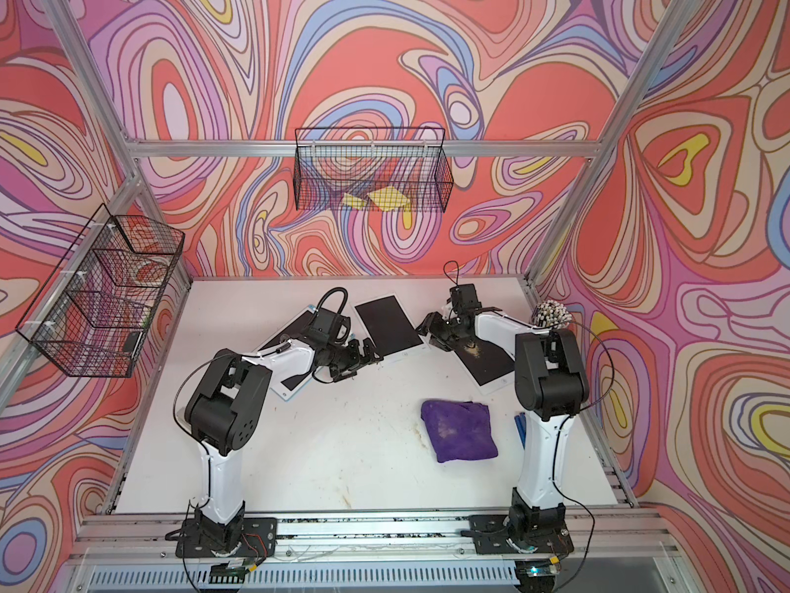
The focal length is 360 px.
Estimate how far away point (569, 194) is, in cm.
102.8
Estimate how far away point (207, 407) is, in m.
0.527
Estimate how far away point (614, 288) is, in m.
0.889
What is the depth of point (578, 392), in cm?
57.8
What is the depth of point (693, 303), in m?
0.684
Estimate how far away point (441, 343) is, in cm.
96.5
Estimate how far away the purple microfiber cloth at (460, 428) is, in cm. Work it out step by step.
Actual size ≈ 15.6 cm
Edges: (428, 431), (492, 425)
Apparent size = √((492 − 428)² + (431 − 425)²) = 64 px
Depth = focal length × actual size ÷ apparent size = 360 × 15.6 ÷ 64 = 87.8 cm
